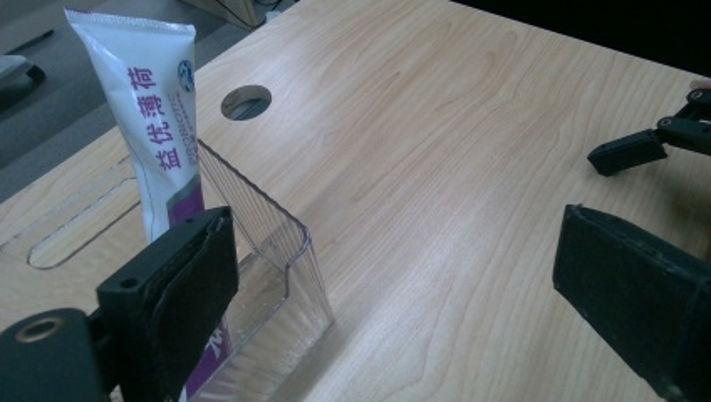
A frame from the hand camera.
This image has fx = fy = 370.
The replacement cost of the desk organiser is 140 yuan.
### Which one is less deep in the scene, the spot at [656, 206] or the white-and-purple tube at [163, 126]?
The white-and-purple tube at [163, 126]

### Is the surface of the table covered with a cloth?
No, it is uncovered.

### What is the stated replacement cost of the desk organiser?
The stated replacement cost of the desk organiser is 140 yuan.

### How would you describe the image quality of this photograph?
The image is somewhat soft and grainy, with dim, muted lighting.

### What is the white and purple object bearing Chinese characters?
A squeeze tube, apparently toothpaste.

